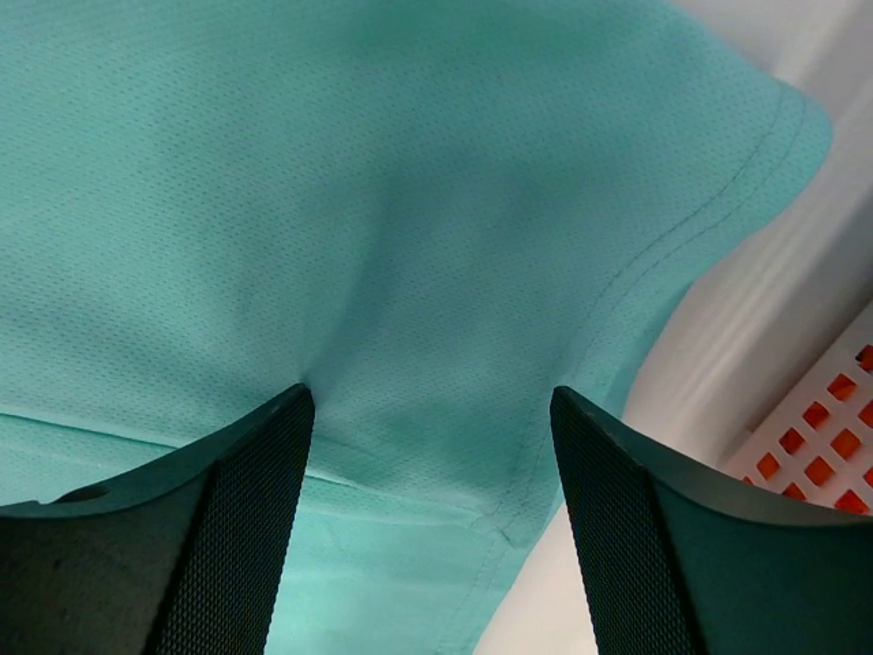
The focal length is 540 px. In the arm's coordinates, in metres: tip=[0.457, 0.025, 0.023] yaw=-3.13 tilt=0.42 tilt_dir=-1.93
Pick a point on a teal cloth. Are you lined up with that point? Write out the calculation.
Teal cloth: pixel (434, 212)
Spot straight below the gripper: (428, 389)
Offset right in the image ≈ 0.002 m
Offset up in the image ≈ 0.050 m
Image right, in the arm's axes = (cos(yaw), sin(yaw)) = (cos(-3.13), sin(-3.13)) = (-1.000, -0.012)
Image up, in the arm's axes = (-sin(yaw), cos(yaw)) = (0.012, -1.000)
Move = offset right × image right + offset up × image up = 0.002 × (-1.000, -0.012) + 0.050 × (0.012, -1.000) = (-0.001, -0.050) m
New position = tip + move = (0.457, 0.025) + (-0.001, -0.050) = (0.456, -0.025) m
Distance to move = √((-0.001)² + (-0.050)²) = 0.050 m
Lined up (within 0.02 m)? 0.050 ≥ 0.02, so no
